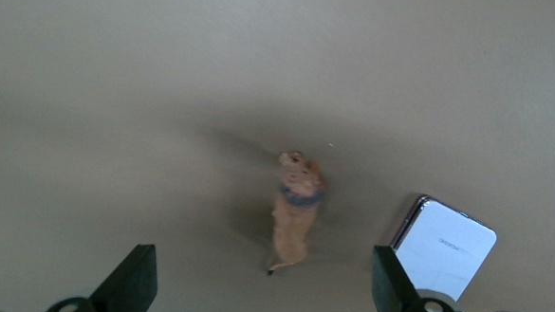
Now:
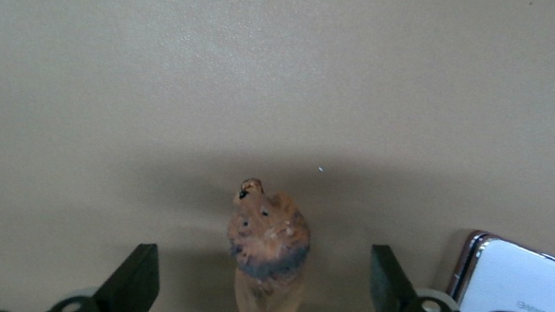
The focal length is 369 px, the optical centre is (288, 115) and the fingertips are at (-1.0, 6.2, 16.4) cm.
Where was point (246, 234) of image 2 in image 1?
[293, 181]
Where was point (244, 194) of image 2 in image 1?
[294, 160]
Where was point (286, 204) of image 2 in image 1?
[314, 167]
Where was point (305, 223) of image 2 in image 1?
[324, 179]
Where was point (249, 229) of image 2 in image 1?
[297, 179]
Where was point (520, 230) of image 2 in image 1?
[451, 197]
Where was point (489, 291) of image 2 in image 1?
[424, 230]
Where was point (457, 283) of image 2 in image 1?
[406, 224]
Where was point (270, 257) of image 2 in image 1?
[307, 195]
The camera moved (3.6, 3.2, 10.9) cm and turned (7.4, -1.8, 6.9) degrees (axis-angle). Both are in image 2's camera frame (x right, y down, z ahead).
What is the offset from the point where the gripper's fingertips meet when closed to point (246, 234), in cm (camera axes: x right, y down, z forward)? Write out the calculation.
Match in image 1: (293, 181)
Lens distortion: small
Without the rotation = (293, 181) rotated by (-7.4, 1.8, -6.9) degrees = (316, 230)
Shift in x = 316 − 246 = 70 px
Pixels from centre = 316 − 288 = 28 px
Depth = (focal length × move right − pixels from centre × move ahead) ÷ shift = (369 × 3.6 − 28 × 10.9) ÷ 70 = (1328.4 − 305.2) ÷ 70 = 1023.2 ÷ 70 = 14.6 cm
Right of the camera = (x − centre x) × depth ÷ focal length = (246 − 288) × 14.6 ÷ 369 = -1.7 cm
Down from the camera = (y − centre y) × depth ÷ focal length = (234 − 115) × 14.6 ÷ 369 = 4.7 cm
Offset = (right, down, depth) − fingertips = (-1.7, 4.7, 14.6) − (-1.0, 6.2, 16.4) = (-0.7, -1.5, -1.8) cm
Between the fingers? maybe
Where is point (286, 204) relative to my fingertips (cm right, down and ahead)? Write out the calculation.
Match in image 1: (314, 167)
Lens distortion: small
Without the rotation = (314, 167) rotated by (-7.4, 1.8, -6.9) degrees = (336, 213)
Shift in x = 336 − 286 = 50 px
Pixels from centre = 336 − 288 = 48 px
Depth = (focal length × move right − pixels from centre × move ahead) ÷ shift = (369 × 3.6 − 48 × 10.9) ÷ 50 = (1328.4 − 523.2) ÷ 50 = 805.2 ÷ 50 = 16.1 cm
Right of the camera = (x − centre x) × depth ÷ focal length = (286 − 288) × 16.1 ÷ 369 = -0.1 cm
Down from the camera = (y − centre y) × depth ÷ focal length = (204 − 115) × 16.1 ÷ 369 = 3.9 cm
Offset = (right, down, depth) − fingertips = (-0.1, 3.9, 16.1) − (-1.0, 6.2, 16.4) = (0.9, -2.3, -0.3) cm
Between the fingers? no
